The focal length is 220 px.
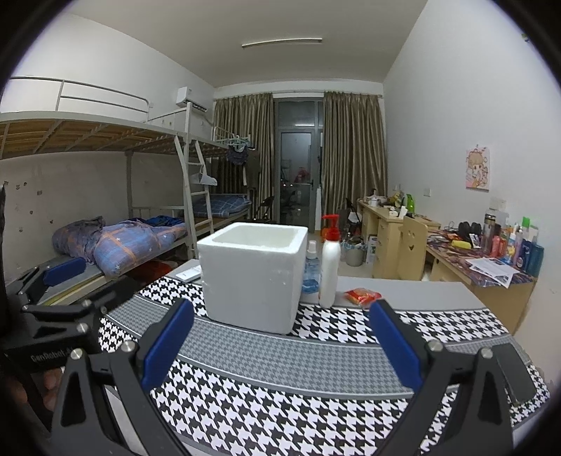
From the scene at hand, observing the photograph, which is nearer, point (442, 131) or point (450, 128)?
point (450, 128)

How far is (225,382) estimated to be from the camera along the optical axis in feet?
0.808

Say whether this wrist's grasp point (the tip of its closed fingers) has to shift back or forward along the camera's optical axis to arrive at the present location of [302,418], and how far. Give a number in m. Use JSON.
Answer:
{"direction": "forward", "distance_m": 0.065}

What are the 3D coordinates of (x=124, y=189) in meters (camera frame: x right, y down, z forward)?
(-1.926, -0.602, 2.080)

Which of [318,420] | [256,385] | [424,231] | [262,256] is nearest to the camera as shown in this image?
[318,420]

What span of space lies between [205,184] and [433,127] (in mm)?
2462

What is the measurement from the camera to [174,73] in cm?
240.7

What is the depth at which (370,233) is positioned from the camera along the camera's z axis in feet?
8.447

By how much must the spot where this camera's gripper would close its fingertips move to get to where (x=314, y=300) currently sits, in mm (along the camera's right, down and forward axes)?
(77, 104, 349)

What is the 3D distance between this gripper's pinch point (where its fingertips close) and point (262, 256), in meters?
0.198

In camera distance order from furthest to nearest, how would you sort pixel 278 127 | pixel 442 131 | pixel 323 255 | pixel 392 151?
pixel 278 127
pixel 392 151
pixel 442 131
pixel 323 255

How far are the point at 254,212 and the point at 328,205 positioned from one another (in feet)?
4.561

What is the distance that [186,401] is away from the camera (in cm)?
20.2

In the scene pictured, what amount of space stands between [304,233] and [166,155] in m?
3.188

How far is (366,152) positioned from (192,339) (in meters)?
3.911

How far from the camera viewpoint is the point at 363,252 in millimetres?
2536

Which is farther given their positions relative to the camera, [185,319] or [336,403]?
[336,403]

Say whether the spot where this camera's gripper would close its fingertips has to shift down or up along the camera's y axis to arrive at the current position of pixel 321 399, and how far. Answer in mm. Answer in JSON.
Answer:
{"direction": "down", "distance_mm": 175}

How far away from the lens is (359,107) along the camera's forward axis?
10.541 ft

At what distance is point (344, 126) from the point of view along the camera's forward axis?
11.013 ft

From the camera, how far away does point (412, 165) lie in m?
2.264

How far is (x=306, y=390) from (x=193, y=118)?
4130mm

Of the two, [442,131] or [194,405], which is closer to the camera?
[194,405]

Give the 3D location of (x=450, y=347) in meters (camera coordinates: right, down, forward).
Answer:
(0.320, 0.204, 0.271)

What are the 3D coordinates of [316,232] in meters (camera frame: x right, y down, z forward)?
(0.672, -0.124, 4.085)

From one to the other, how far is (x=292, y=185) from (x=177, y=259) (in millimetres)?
2532

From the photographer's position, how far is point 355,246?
2503 millimetres
